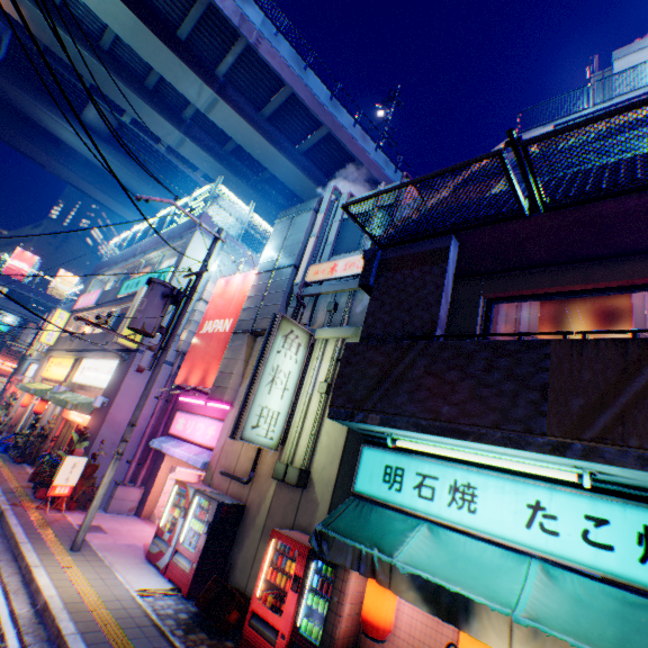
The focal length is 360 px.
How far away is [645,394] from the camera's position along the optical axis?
3.24 metres

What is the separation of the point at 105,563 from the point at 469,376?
9.81m

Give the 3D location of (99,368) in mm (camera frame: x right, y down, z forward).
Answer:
(-10488, 2080, 16714)

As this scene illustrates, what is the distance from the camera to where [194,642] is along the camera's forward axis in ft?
21.5

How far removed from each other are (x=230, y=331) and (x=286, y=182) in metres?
18.9

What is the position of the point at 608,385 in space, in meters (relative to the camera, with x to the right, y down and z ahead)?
(2.70, 0.58, 3.44)

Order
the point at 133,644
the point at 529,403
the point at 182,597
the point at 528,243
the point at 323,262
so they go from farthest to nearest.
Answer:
1. the point at 323,262
2. the point at 182,597
3. the point at 133,644
4. the point at 528,243
5. the point at 529,403

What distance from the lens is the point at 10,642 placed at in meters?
5.49

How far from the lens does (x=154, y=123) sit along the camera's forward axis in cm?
2663

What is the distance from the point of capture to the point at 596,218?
4.64m

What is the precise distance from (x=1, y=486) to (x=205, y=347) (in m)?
8.05

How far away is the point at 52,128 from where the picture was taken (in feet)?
105

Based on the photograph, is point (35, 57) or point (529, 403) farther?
point (35, 57)

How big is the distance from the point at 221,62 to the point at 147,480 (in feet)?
79.3

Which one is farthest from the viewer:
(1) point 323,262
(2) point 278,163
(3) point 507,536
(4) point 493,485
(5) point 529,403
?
(2) point 278,163

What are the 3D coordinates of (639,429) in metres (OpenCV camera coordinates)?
(2.75, 0.92, 3.16)

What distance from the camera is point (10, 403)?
2271 cm

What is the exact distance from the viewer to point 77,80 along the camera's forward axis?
27.0 m

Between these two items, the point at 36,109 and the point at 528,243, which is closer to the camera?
the point at 528,243

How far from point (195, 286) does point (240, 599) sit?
27.6ft

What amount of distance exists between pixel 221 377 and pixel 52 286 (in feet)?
189

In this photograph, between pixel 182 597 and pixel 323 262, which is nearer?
pixel 182 597

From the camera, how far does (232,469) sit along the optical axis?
34.5 feet
